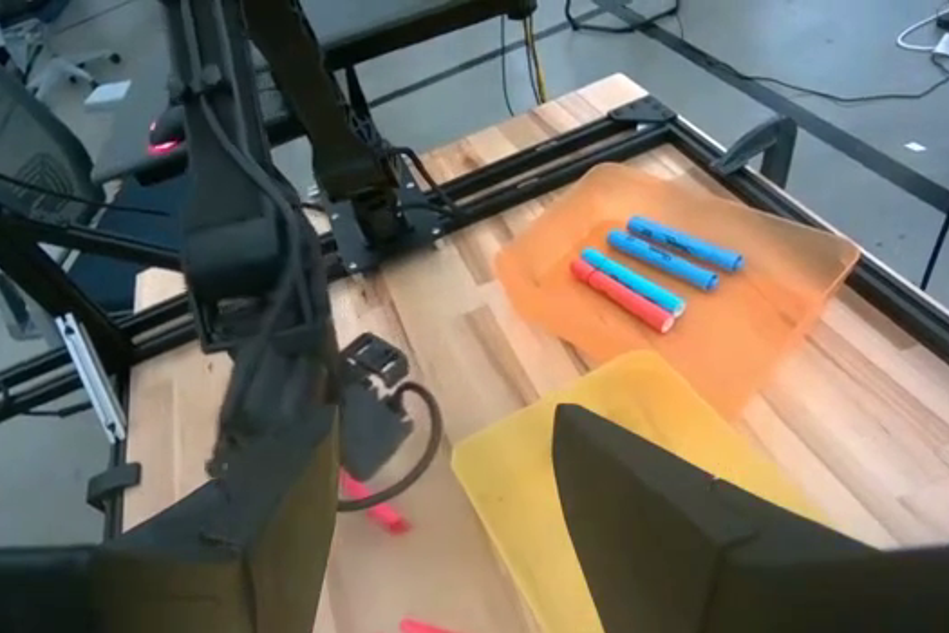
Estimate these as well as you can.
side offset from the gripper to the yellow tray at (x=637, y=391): Right 19.2 cm
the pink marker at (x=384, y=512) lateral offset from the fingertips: Left 2.2 cm
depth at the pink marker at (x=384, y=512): 51.1 cm
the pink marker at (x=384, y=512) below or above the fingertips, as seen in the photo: Below
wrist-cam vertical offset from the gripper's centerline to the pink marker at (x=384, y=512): Down 27.4 cm
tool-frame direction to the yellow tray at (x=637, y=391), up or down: Down
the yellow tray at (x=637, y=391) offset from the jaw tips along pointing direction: 34.6 cm
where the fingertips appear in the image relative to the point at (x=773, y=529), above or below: Above
